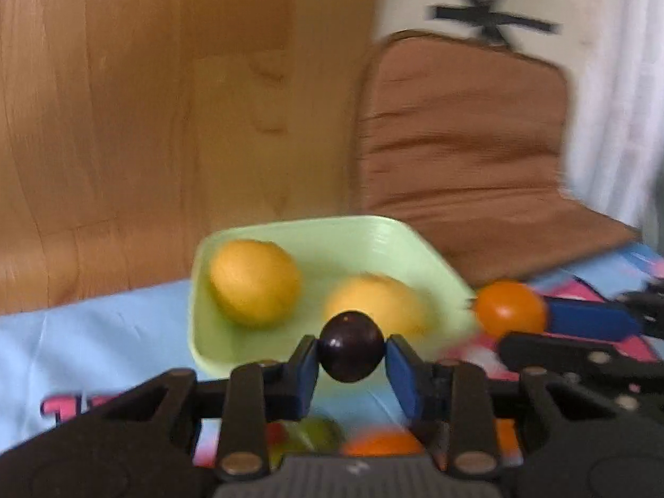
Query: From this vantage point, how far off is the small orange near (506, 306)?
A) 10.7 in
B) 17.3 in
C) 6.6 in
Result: C
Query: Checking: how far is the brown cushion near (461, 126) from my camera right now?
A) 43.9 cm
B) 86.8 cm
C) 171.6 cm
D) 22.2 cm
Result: A
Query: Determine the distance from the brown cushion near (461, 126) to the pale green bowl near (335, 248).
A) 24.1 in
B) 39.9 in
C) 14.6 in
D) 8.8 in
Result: D
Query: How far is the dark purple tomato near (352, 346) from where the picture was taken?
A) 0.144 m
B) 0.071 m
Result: A
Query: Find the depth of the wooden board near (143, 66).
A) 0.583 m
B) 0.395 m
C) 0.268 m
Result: C
